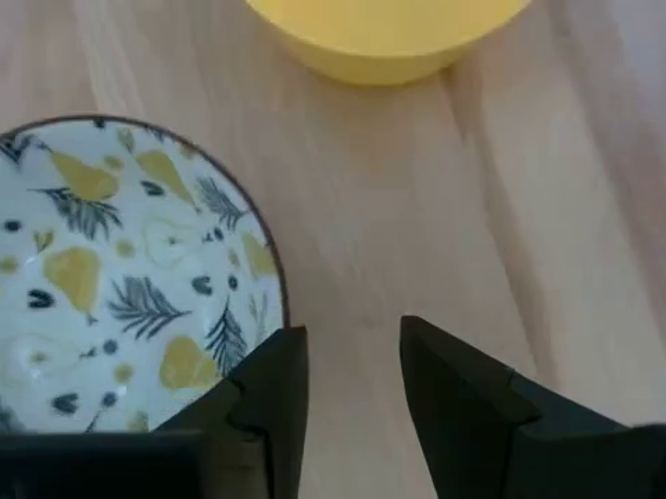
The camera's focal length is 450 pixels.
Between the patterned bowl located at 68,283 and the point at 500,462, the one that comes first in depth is the point at 500,462.
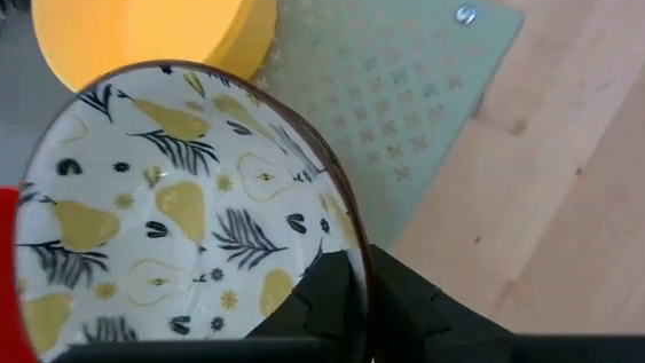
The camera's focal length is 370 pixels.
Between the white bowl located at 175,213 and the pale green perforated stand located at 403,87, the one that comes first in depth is the white bowl.
